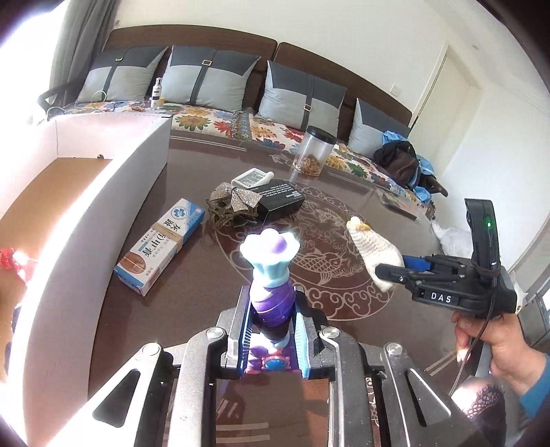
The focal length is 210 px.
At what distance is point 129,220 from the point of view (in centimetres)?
23.4

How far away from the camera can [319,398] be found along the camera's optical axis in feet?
0.56

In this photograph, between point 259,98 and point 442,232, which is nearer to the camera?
point 442,232

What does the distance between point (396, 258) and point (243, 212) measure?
0.21 metres

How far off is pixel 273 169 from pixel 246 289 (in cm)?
43.2

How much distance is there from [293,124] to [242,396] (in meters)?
1.33

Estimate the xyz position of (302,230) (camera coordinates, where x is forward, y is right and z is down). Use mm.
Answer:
(361, 58, -14)

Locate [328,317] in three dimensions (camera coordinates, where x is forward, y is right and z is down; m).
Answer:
(0.250, 0.076, 0.101)

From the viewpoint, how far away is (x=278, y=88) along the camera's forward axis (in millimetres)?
1047

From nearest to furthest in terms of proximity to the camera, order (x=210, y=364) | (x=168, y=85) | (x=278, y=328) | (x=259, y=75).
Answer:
(x=210, y=364) → (x=278, y=328) → (x=168, y=85) → (x=259, y=75)

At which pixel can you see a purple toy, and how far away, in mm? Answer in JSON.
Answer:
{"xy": [272, 292], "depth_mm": 95}

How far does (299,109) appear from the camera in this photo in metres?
1.12

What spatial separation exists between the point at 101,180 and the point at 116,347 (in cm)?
15.9

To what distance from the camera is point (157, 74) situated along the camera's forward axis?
35.61 inches

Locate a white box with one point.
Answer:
[86, 206]

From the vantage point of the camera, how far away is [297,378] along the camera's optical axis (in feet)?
0.60

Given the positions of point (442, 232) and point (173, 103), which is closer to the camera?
point (442, 232)

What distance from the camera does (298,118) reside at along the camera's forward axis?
1.15 meters

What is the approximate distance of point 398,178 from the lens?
1176 mm
